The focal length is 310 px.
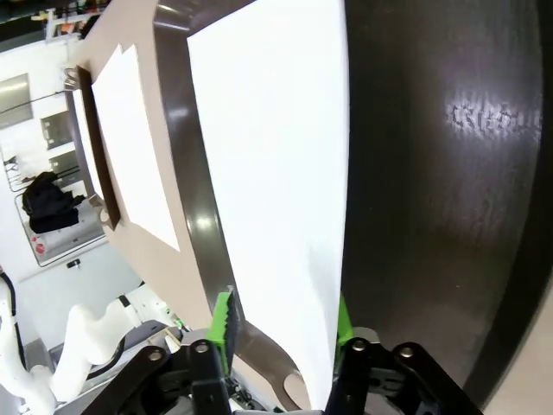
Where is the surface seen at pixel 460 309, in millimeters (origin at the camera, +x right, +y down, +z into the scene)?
(96, 49, 141)

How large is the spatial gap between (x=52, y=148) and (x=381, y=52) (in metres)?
4.457

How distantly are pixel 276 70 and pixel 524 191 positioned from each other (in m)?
0.141

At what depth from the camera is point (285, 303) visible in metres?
0.267

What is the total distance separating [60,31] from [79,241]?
293.4 cm

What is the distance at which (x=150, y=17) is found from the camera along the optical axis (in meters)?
0.272

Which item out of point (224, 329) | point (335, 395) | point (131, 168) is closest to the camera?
point (335, 395)

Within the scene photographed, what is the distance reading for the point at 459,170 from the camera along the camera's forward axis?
0.122 metres

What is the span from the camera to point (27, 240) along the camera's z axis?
10.790ft

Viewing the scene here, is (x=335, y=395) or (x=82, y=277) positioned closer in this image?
(x=335, y=395)

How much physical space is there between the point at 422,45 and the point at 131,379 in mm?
171

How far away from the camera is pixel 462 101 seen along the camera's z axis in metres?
0.109

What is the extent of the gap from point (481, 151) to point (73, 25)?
346.2cm

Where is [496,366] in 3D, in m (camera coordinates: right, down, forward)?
(0.123, 0.084, 0.130)

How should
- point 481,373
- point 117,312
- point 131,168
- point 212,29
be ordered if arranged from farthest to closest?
point 117,312 → point 131,168 → point 212,29 → point 481,373

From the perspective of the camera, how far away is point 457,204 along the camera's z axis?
128 mm

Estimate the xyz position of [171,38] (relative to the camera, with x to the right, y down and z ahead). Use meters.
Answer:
(-0.091, -0.151, 0.223)

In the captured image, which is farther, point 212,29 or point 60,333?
point 60,333

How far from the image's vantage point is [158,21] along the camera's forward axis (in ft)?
0.694

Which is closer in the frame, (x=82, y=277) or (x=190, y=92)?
(x=190, y=92)

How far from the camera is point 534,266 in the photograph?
4.10 inches

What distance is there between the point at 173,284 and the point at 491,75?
54.4 centimetres

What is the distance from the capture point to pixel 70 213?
3489 mm
